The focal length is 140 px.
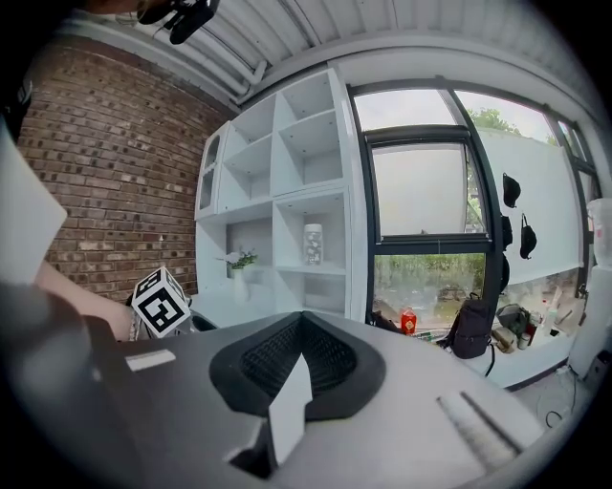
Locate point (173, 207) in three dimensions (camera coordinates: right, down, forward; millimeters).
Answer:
(-916, -238, 785)

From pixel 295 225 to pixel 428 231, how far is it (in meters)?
0.968

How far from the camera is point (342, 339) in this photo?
0.224 ft

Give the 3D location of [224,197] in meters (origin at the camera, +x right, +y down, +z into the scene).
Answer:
(-0.465, -0.258, 0.749)

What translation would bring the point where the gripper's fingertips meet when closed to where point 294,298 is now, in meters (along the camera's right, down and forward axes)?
(-0.042, 0.202, 0.515)

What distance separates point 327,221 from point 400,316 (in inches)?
34.66

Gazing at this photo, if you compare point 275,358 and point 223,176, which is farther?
point 223,176

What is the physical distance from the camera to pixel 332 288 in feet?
2.463

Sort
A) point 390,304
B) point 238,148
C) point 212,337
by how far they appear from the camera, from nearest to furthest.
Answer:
point 212,337 < point 238,148 < point 390,304

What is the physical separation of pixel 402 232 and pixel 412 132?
76.6 centimetres

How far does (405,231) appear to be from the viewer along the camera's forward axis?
3.047 feet

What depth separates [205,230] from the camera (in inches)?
35.09

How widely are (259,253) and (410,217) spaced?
111.7 cm

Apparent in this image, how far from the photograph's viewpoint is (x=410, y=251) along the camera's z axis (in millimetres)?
804

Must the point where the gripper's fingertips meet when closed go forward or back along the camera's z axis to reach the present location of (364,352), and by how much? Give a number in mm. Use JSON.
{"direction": "back", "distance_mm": 51}

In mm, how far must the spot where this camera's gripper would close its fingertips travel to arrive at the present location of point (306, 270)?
356

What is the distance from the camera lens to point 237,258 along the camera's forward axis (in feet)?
2.376

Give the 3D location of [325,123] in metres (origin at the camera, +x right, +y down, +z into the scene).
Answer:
(0.083, -0.478, 0.484)

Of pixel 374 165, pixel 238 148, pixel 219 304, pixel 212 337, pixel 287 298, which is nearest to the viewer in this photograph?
pixel 212 337

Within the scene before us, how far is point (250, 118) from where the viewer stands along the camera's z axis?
0.713 meters

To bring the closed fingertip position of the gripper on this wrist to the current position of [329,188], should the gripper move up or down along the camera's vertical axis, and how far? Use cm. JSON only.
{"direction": "up", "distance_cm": 21.7}

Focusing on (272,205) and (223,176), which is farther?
(223,176)

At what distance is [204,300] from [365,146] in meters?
1.523

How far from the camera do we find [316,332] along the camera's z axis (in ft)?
0.287

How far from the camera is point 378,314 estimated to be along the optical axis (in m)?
0.826

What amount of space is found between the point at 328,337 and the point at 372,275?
0.912 meters
